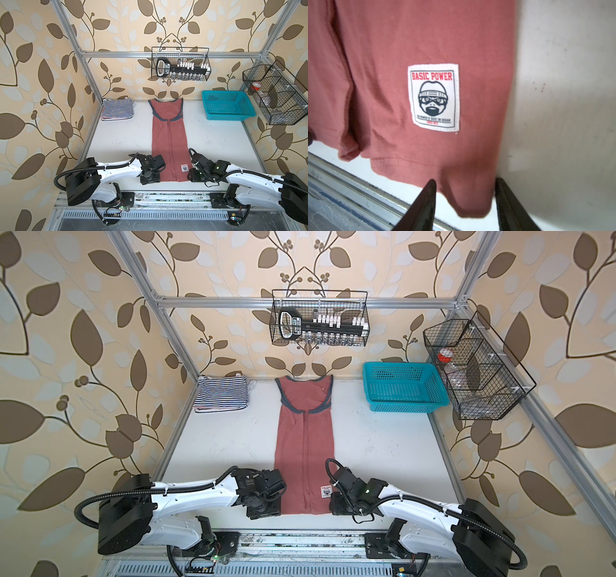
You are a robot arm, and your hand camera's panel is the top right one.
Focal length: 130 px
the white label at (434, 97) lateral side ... left
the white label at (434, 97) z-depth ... 3in
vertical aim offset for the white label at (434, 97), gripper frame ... up: 2in
